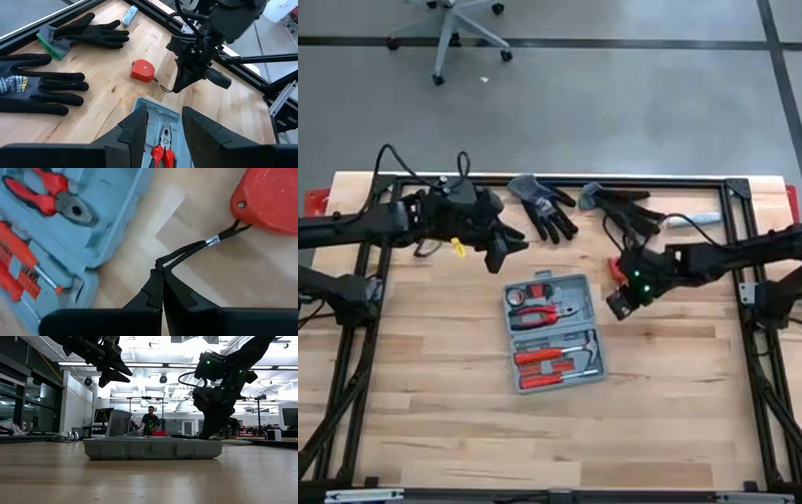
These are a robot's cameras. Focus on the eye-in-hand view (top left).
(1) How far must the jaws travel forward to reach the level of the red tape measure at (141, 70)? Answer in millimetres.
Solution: 278 millimetres ahead.
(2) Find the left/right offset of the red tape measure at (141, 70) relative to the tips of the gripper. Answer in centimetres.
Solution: About 3.3 centimetres to the left.
